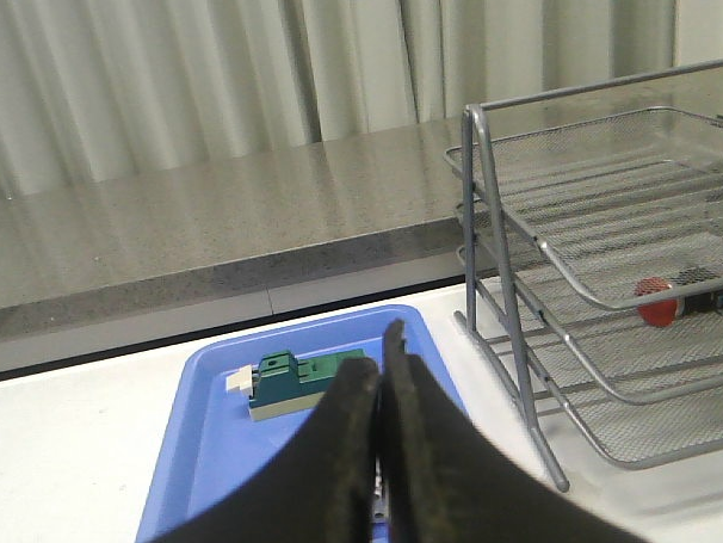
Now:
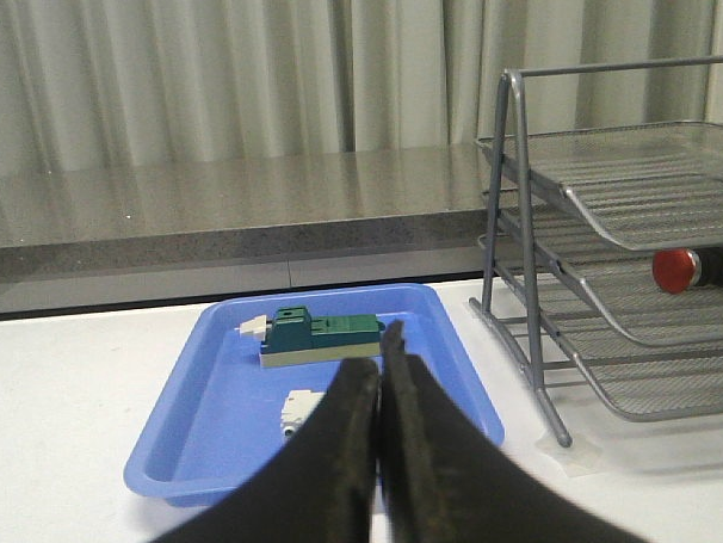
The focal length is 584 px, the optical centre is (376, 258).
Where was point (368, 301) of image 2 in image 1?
[351, 331]
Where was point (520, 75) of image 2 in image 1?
[482, 110]
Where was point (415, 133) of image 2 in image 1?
[382, 113]
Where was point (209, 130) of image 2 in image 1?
[169, 136]
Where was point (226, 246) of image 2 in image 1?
[201, 284]
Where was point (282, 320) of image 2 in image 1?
[267, 372]
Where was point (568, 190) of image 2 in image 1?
[543, 243]
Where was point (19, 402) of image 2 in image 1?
[12, 487]
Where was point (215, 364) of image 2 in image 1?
[205, 421]
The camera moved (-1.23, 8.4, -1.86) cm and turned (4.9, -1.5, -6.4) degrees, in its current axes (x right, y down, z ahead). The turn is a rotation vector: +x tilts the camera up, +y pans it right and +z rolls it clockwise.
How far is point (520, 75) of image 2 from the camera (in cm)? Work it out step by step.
In image 1: (482, 110)
Lens distortion: small
Without the rotation = (482, 110) rotated by (-4.9, 1.5, 6.4) degrees = (509, 175)
Disparity in y = 175 - 75 = 100 px
Pixels from centre = 175 - 258 = -83 px
Depth = (focal length * move down - pixels from centre * move ahead) / disparity = (584 * 8.4 - (-83) * (-1.86)) / 100 = (4905.6 - 154.38) / 100 = 4751.22 / 100 = 47.5 cm
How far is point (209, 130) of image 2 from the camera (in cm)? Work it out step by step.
In image 1: (169, 136)
Lens distortion: small
Without the rotation = (169, 136) rotated by (-4.9, 1.5, 6.4) degrees = (201, 167)
Disparity in y = 167 - 130 = 37 px
Pixels from centre = 167 - 258 = -91 px
Depth = (focal length * move down - pixels from centre * move ahead) / disparity = (584 * 8.4 - (-91) * (-1.86)) / 37 = (4905.6 - 169.26) / 37 = 4736.34 / 37 = 128.0 cm
